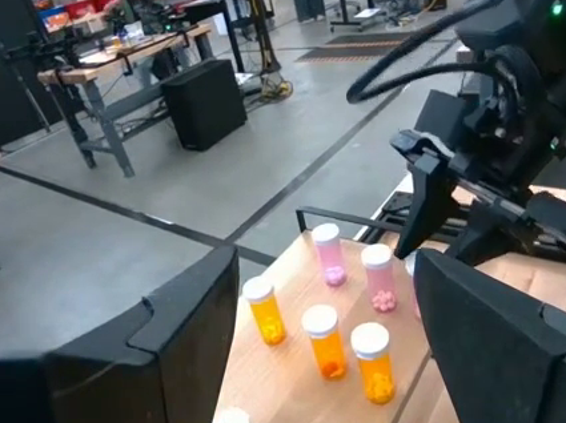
The distance from the fingertips to the pink bottle at pixel (326, 232) is 12.5 inches.
